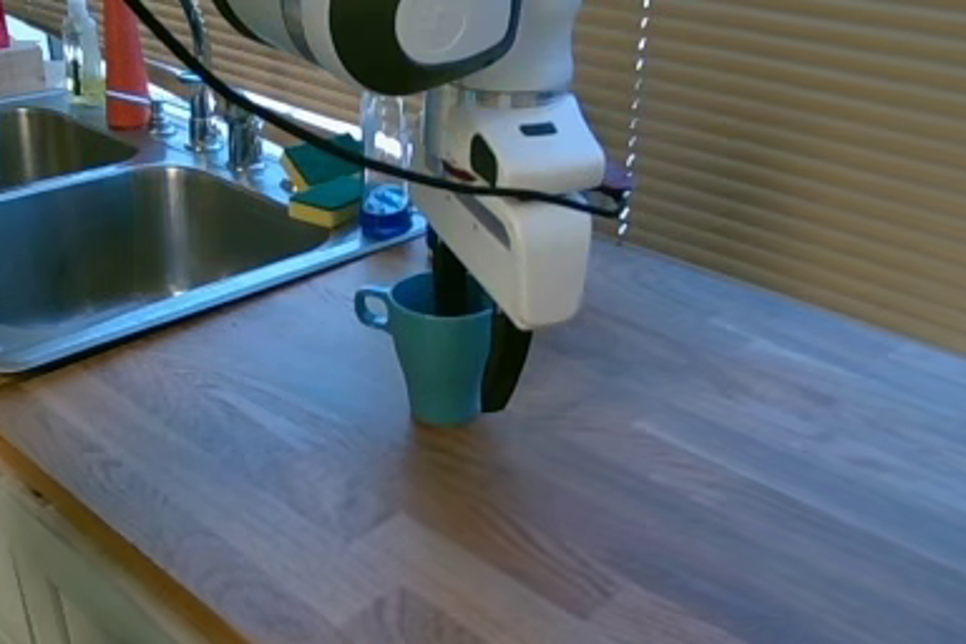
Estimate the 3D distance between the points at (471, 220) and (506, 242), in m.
0.048
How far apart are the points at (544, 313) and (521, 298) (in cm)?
1.7
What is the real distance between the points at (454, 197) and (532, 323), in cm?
11.8
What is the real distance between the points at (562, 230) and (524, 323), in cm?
5.8
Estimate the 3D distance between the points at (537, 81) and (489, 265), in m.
0.109
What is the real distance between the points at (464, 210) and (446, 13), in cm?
16.3
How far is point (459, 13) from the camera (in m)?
0.478
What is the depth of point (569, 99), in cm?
56.8
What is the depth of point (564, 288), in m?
0.559
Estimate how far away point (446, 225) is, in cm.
65.6
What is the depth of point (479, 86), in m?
0.550
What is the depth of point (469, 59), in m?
0.492
